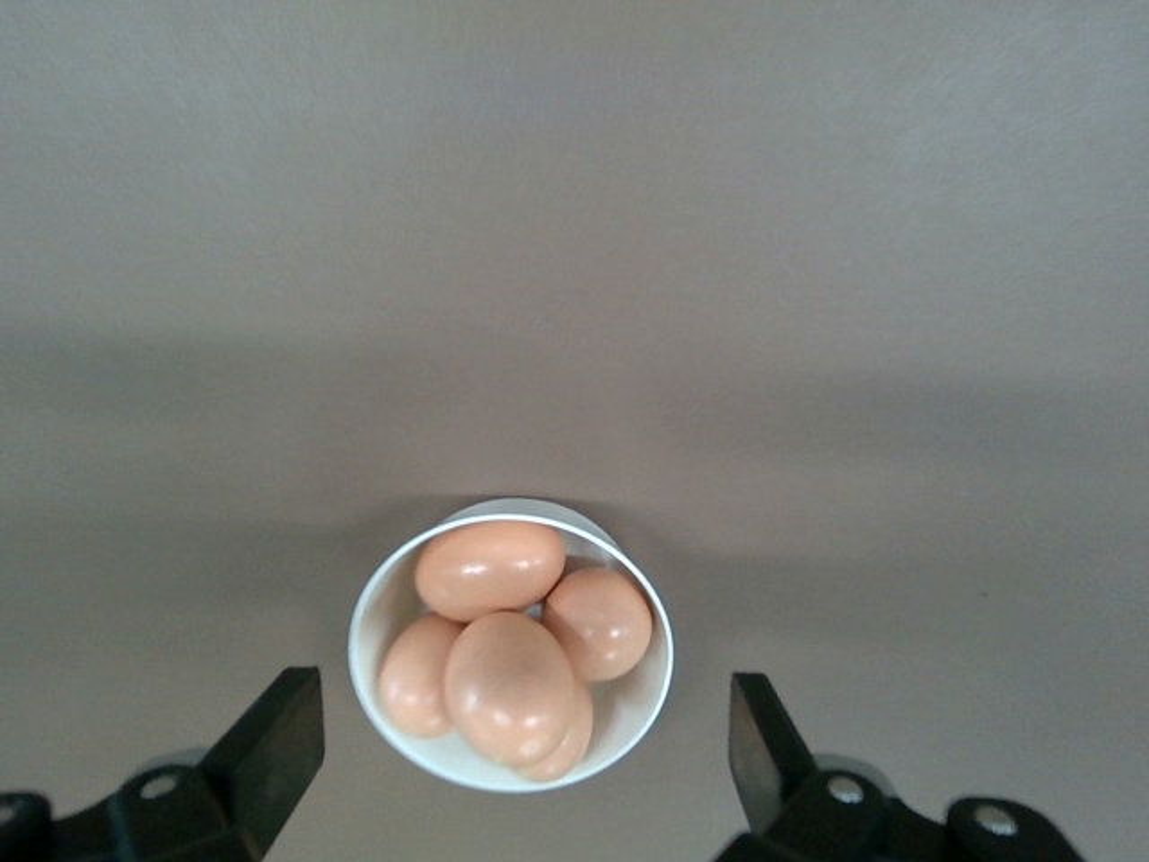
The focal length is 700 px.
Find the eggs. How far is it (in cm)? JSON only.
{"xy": [507, 679], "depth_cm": 23.1}
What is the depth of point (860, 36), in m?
0.24
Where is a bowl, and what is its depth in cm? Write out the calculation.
Location: (638, 694)
Edges: (411, 541), (609, 764)
Size in the image = sqrt((609 - 411)^2 + (764 - 541)^2) = 298 px
Physical size ≈ 11.8 cm
Distance = focal length * physical size / size in the image = 700 * 11.8 / 298 = 27.7 cm
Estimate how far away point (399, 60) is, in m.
0.24
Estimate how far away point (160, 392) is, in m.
0.27
